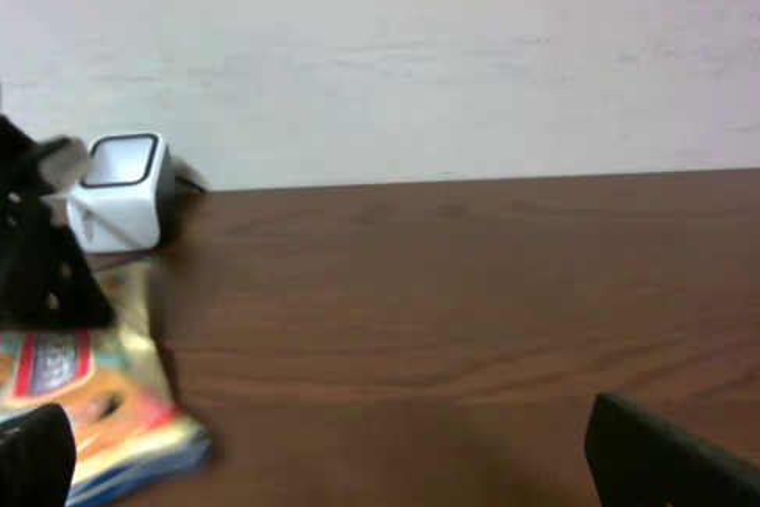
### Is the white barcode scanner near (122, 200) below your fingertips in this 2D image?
No

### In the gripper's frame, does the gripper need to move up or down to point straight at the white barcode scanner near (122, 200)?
Down

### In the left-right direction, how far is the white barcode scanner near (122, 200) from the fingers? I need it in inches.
Left 7.4 in

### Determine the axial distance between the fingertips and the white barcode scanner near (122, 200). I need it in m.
0.386 m

